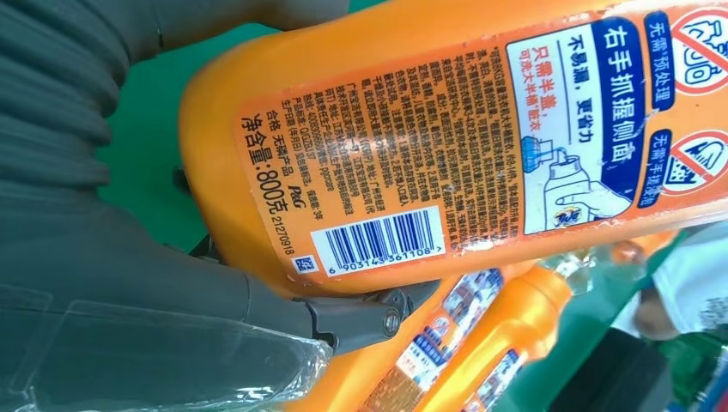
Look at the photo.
camera range to point <395, 396>:
0.246 meters
true distance point <467, 282> to point <529, 338>:
0.119 meters
camera distance point <658, 263> minus point <473, 344>:
0.405 meters
